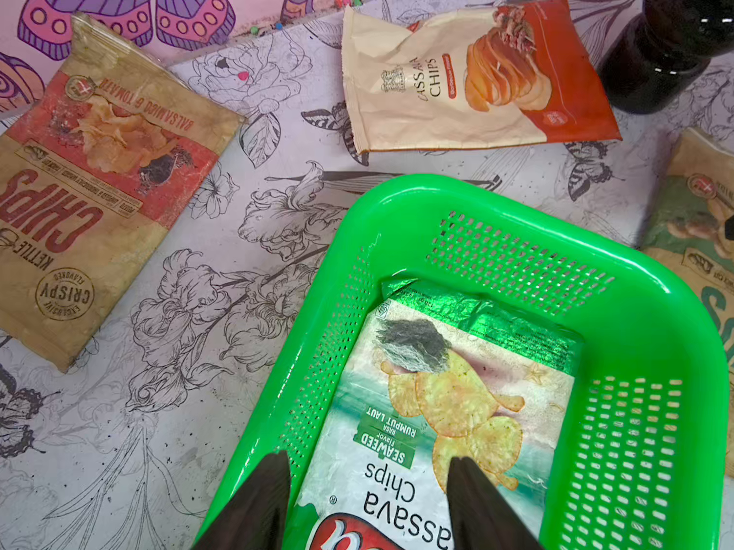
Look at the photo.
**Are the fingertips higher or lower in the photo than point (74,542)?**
higher

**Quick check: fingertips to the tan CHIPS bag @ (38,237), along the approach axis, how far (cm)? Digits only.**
23.0

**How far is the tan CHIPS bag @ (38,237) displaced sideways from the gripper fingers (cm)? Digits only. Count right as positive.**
-30.8

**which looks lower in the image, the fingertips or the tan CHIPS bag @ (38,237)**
the fingertips

